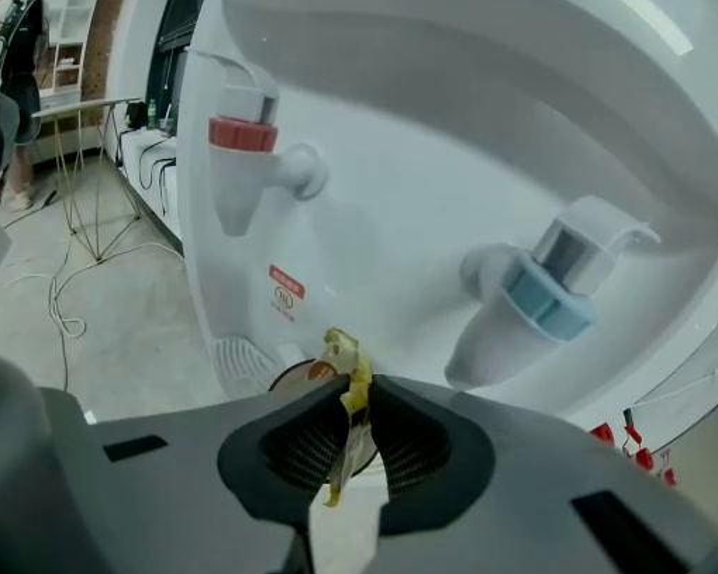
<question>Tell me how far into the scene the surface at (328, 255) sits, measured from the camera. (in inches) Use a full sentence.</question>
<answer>The surface at (328, 255) sits 5.5 in from the camera.</answer>
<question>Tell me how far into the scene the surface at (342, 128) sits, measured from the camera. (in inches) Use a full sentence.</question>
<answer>The surface at (342, 128) sits 3.7 in from the camera.</answer>
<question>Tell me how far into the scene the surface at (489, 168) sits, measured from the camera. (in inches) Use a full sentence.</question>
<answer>The surface at (489, 168) sits 2.9 in from the camera.</answer>
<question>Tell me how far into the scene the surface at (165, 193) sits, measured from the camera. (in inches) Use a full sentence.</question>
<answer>The surface at (165, 193) sits 25.6 in from the camera.</answer>
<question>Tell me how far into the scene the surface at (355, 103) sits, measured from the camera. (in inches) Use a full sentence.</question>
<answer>The surface at (355, 103) sits 3.3 in from the camera.</answer>
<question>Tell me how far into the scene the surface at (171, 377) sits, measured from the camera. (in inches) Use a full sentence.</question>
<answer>The surface at (171, 377) sits 21.6 in from the camera.</answer>
